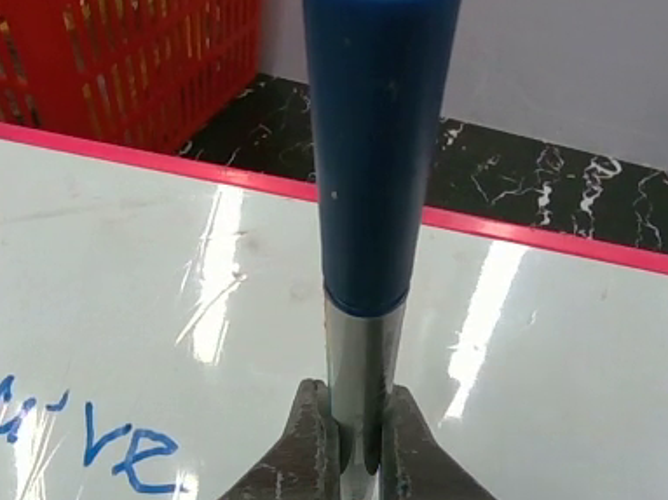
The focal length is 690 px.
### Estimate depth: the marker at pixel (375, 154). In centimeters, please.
6.1 cm, roughly.

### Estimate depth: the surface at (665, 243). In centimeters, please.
49.7 cm, roughly.

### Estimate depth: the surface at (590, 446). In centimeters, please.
19.1 cm, roughly.

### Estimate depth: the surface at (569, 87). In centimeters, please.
57.3 cm, roughly.

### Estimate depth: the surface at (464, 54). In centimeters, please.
59.8 cm, roughly.

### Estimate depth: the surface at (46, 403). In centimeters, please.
22.8 cm, roughly.

